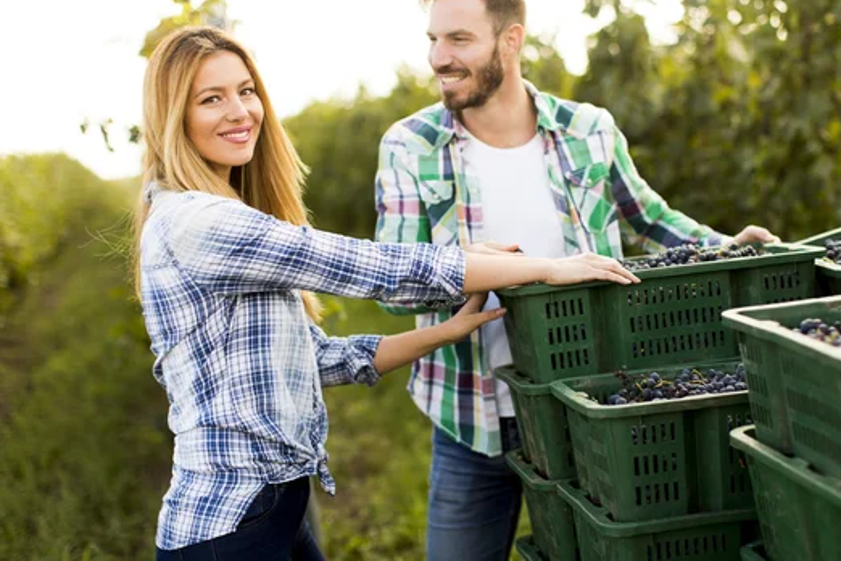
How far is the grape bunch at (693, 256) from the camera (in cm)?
303.1
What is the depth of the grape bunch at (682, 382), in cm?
272.1
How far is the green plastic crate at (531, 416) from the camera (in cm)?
300.2
